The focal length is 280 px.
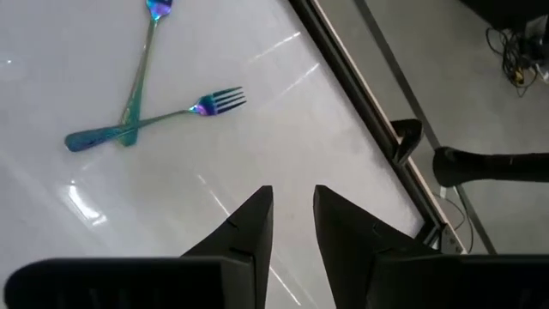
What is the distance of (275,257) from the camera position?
341 mm

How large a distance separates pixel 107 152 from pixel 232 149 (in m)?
0.13

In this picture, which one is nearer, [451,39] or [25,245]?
[25,245]

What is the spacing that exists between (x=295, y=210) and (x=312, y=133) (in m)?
0.10

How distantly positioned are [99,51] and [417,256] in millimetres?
319

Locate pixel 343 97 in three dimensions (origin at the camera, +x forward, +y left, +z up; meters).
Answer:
(0.395, -0.100, 0.079)

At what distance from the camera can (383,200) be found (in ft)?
1.36

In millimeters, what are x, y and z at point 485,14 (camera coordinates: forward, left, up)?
(1949, -1494, 977)

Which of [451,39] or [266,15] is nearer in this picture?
[266,15]

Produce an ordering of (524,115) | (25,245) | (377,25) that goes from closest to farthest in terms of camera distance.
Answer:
(25,245) → (377,25) → (524,115)

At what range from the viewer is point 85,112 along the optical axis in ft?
0.87

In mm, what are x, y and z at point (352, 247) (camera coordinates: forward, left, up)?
(73, -21, -25)

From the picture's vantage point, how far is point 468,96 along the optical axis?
1.88 metres

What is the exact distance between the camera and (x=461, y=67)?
186.2 cm

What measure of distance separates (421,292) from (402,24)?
76.27 inches

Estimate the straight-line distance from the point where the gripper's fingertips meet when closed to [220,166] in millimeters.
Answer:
220

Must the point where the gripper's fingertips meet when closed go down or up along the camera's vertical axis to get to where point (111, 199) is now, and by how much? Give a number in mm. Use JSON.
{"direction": "down", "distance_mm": 27}

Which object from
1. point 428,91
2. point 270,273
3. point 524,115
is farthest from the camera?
point 524,115

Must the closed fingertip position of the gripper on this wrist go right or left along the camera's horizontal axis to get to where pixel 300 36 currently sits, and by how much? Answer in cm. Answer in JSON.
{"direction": "right", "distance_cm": 2.6}

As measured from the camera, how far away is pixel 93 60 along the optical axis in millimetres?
271

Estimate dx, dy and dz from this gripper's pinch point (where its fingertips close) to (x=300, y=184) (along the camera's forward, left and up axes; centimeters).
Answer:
(25.1, -2.5, -2.2)

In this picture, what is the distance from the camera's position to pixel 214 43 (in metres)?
0.32

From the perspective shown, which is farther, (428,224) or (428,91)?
(428,91)

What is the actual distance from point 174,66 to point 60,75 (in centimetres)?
10.4

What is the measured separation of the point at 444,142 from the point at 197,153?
1855mm

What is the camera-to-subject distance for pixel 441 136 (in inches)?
68.55

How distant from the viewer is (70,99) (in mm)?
262
